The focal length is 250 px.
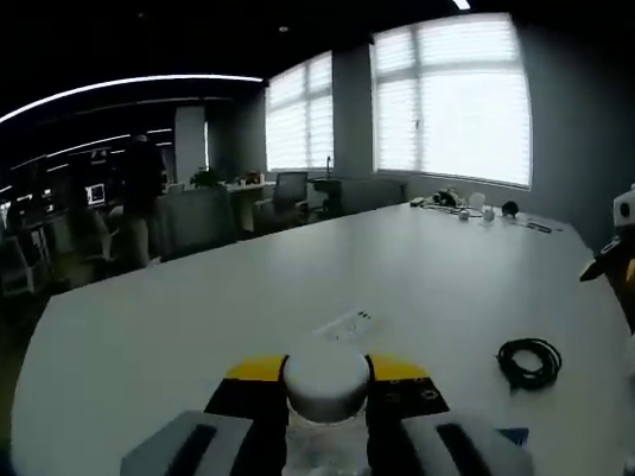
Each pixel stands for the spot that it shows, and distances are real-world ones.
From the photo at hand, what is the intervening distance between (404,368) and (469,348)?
31.3cm

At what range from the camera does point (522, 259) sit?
596 millimetres

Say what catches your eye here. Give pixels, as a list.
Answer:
- cable (529, 361)
- clear water bottle (325, 468)

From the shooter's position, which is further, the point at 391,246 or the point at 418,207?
the point at 418,207

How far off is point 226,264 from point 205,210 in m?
0.816

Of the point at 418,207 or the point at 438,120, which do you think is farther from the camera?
the point at 438,120

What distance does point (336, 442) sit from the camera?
0.638ft

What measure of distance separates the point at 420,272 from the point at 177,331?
0.555 m

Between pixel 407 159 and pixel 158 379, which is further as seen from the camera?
pixel 407 159

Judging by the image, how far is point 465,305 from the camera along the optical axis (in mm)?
417

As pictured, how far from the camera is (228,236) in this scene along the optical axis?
142.4 cm

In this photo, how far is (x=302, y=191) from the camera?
304.8 cm

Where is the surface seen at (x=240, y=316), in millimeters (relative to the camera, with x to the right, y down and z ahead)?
(-144, 144, 434)

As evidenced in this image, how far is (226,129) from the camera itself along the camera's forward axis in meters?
5.444

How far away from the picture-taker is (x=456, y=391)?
235mm

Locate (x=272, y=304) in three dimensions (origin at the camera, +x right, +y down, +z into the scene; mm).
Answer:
(-89, 130, 474)

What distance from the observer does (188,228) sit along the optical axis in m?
1.303

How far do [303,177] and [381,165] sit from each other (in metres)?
0.963
